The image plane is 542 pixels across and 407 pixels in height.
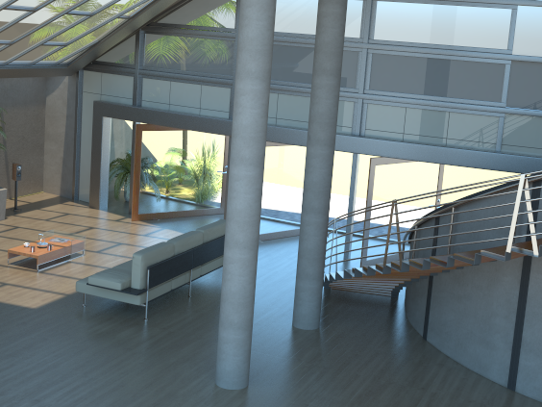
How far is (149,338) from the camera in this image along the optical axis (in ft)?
36.1

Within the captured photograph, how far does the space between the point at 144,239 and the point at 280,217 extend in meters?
2.67

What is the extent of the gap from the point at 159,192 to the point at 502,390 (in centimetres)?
922

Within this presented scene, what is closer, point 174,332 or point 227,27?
point 174,332

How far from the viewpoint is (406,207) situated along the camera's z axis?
15610 mm

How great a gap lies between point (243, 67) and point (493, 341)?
4524 millimetres

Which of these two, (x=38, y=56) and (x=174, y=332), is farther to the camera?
(x=38, y=56)

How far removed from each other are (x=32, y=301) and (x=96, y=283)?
1157 millimetres

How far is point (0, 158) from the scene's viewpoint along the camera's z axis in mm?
17970

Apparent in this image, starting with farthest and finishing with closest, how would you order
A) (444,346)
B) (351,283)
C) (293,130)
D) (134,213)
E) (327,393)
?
1. (134,213)
2. (293,130)
3. (351,283)
4. (444,346)
5. (327,393)

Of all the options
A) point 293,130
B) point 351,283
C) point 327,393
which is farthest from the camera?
point 293,130

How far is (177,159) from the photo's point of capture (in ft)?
57.8

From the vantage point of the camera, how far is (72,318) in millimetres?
11488

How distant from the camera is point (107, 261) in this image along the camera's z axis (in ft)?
47.0

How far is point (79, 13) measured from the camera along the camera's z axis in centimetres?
1455

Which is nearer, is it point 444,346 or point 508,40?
point 444,346

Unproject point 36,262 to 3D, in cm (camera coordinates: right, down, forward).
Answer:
(-383, 95, 1396)

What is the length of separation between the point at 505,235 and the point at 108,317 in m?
5.35

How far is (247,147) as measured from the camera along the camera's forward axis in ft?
29.8

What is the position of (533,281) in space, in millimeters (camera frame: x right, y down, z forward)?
(3030, 896, 9833)

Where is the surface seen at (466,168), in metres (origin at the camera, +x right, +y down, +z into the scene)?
(6.48, -1.15, 28.15)

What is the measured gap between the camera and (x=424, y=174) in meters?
15.8

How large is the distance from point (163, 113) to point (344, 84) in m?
3.79
